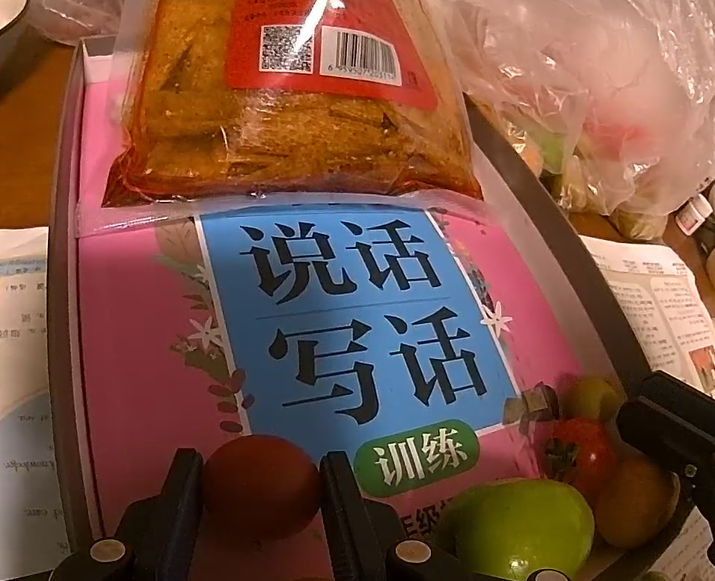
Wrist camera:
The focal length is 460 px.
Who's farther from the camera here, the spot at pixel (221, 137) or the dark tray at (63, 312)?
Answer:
spot at pixel (221, 137)
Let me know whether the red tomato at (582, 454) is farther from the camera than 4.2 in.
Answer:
Yes.
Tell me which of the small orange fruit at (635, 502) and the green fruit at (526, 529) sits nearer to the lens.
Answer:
green fruit
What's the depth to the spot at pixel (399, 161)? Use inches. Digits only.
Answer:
7.8
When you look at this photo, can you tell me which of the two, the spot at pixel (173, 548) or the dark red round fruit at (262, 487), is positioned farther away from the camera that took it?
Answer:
dark red round fruit at (262, 487)
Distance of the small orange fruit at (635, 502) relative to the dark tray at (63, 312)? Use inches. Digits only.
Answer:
8.1
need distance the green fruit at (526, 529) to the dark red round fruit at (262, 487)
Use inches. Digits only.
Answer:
2.8
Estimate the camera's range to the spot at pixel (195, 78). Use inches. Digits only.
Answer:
6.5
